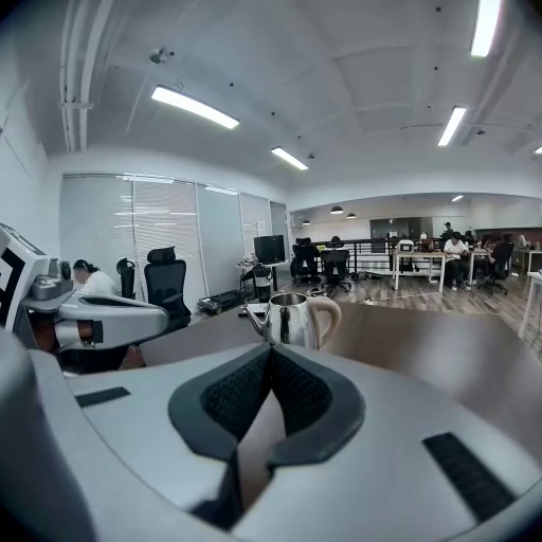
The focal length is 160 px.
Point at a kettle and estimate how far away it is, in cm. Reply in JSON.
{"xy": [290, 322], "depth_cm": 36.0}
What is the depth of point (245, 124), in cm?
253.0
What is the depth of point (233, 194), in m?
3.357
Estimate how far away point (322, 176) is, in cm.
430.1
